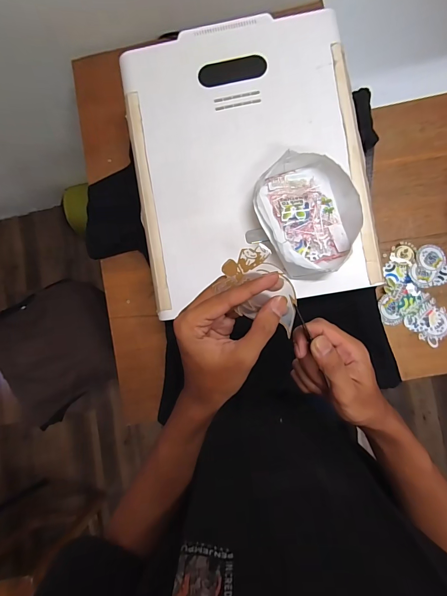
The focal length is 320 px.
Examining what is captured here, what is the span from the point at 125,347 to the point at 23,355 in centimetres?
46.6

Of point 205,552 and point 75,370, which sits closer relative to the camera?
point 205,552

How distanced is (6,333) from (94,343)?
0.834ft

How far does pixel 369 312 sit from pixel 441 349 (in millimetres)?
199

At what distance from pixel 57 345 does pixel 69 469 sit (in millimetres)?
862

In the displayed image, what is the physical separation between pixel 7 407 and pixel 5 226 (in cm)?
90.0

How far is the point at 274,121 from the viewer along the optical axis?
579mm

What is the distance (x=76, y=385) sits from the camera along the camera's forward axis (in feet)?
3.404

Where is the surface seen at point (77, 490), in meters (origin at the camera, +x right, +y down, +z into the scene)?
(-0.701, 0.928, 1.490)

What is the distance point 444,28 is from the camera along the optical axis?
79.4cm

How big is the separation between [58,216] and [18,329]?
0.879 metres

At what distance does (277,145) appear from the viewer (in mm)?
574

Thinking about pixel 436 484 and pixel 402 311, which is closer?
pixel 436 484

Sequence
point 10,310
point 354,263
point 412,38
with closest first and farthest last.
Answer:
point 354,263
point 412,38
point 10,310

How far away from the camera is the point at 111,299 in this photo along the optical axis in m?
0.729

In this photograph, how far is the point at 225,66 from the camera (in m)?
0.598

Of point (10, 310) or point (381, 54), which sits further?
point (10, 310)

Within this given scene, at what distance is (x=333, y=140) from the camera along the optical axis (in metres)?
0.568

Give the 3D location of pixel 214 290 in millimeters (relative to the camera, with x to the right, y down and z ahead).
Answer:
(-8, -6, 289)

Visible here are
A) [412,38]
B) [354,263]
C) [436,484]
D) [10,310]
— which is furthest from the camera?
[10,310]

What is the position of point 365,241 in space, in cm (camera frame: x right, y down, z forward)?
(24.8, -9.8, 56.2)

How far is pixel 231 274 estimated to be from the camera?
283 mm

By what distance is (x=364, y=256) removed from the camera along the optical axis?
55.4 centimetres
